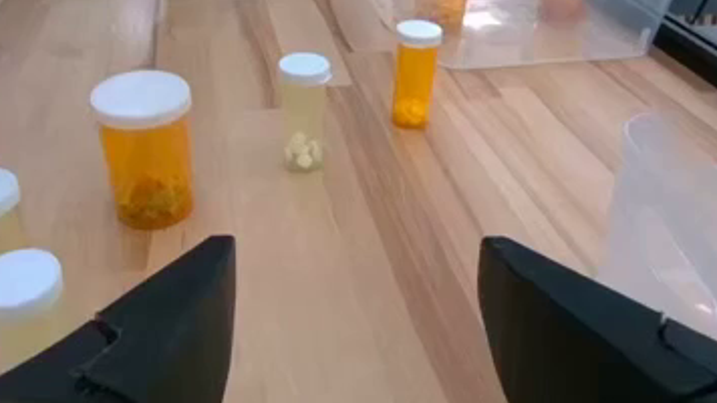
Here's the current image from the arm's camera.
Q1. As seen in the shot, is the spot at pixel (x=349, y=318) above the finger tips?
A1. no

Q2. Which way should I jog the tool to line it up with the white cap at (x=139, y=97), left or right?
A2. left

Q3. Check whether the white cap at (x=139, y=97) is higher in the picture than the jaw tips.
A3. yes

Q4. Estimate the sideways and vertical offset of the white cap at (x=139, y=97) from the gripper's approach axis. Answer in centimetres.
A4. 8.7 to the left; 2.8 down

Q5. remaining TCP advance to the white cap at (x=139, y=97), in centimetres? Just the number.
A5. 19.4

